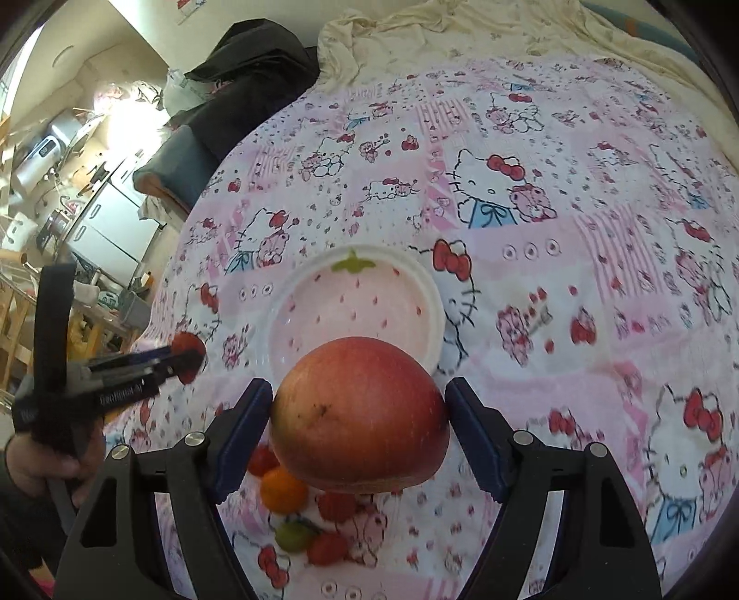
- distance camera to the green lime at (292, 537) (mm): 171
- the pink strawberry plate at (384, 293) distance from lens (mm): 295
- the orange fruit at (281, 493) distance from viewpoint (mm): 188
